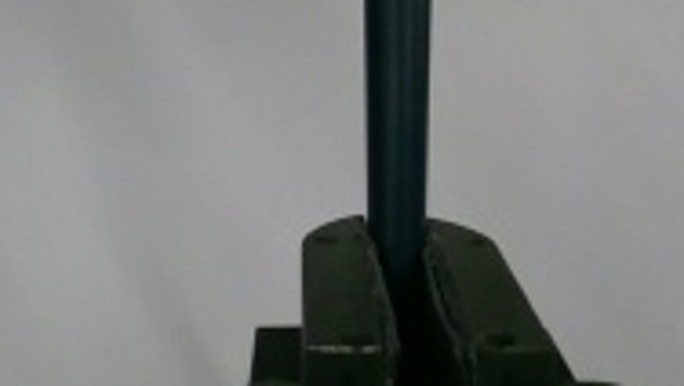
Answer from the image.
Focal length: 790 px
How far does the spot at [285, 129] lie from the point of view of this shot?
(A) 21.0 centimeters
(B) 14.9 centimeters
A
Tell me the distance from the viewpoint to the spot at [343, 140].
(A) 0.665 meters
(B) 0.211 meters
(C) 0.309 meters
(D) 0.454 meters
B
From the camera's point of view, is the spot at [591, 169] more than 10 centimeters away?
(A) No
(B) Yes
B
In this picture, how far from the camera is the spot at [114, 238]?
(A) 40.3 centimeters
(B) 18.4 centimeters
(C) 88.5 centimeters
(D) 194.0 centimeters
B
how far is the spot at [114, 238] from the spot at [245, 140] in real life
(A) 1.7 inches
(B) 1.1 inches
A
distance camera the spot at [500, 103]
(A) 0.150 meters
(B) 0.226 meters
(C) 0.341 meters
B
